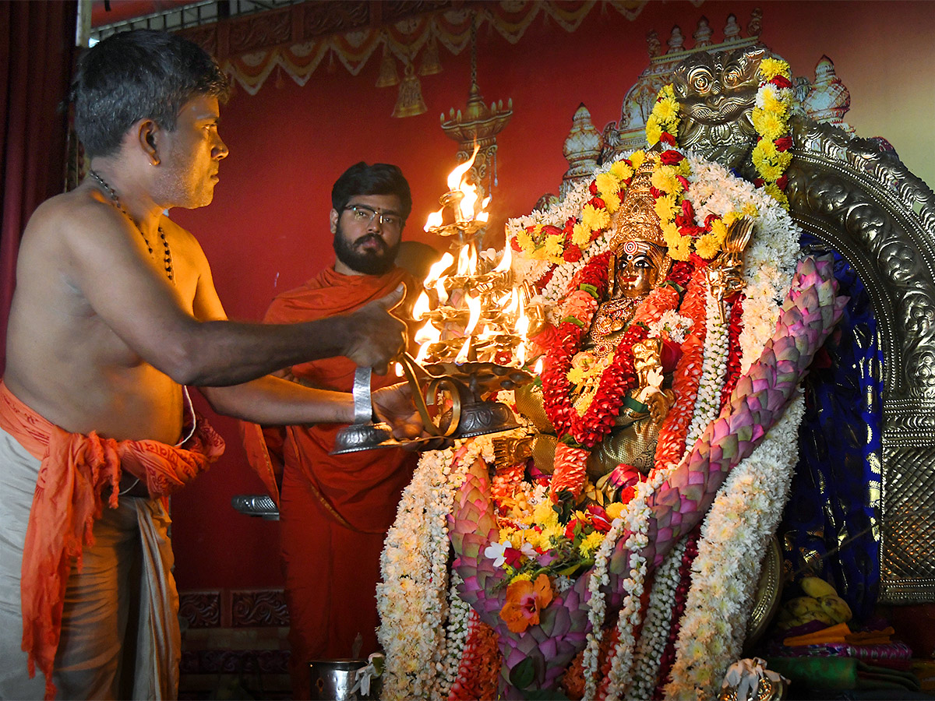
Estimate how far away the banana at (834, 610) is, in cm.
309.0
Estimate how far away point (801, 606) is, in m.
3.10
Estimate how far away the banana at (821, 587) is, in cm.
314.6
